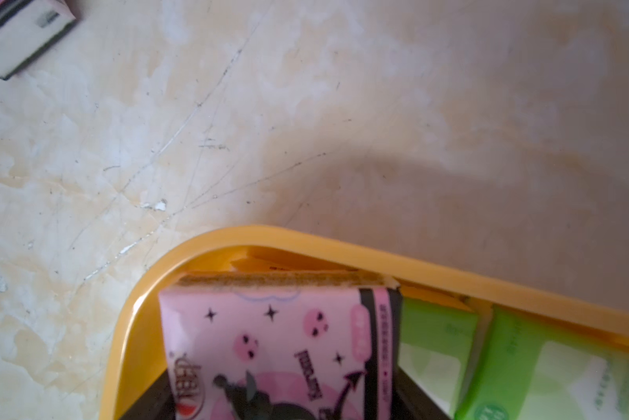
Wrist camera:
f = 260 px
Question: Which way should the wrist shift in the image, left or right, to go from hovering above the pink tissue pack at [245, 381] to hovering above the green pack at [560, 392]?
Answer: Right

Question: To pan the camera from the green pack at [560, 392] toward the pink tissue pack at [245, 381], which way should it not turn, left or right?
Answer: Right

